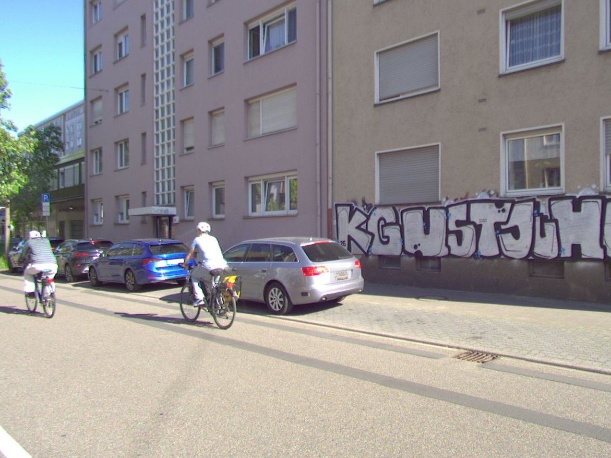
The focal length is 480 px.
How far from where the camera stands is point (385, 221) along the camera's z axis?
13.0 metres

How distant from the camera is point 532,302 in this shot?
31.0 feet

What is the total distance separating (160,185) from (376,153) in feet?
42.1

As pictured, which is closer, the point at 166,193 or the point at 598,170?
the point at 598,170

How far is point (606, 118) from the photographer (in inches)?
351

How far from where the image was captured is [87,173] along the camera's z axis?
35030 millimetres

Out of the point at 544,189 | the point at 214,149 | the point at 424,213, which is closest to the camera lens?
the point at 544,189

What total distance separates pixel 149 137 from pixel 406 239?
15.3m

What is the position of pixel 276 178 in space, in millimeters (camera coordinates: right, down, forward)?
(-946, -1699, 16581)

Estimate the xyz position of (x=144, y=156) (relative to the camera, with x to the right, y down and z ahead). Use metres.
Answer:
(-7.68, -3.41, 24.08)

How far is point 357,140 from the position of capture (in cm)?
1367

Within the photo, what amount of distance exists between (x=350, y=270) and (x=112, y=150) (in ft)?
67.7

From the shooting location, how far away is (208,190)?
19.6 meters

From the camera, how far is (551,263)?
32.2 ft

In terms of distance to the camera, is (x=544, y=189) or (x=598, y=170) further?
(x=544, y=189)

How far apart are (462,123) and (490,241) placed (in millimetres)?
2858

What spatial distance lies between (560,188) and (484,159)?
187 centimetres

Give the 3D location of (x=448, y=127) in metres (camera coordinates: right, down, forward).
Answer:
(3.52, -2.42, 11.45)

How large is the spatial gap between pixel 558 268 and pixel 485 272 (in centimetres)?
163

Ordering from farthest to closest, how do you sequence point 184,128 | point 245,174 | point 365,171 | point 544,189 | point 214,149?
point 184,128 > point 214,149 > point 245,174 > point 365,171 > point 544,189

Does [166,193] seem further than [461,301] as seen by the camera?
Yes

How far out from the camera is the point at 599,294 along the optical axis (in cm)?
895

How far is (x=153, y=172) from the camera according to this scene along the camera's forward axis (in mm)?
23104
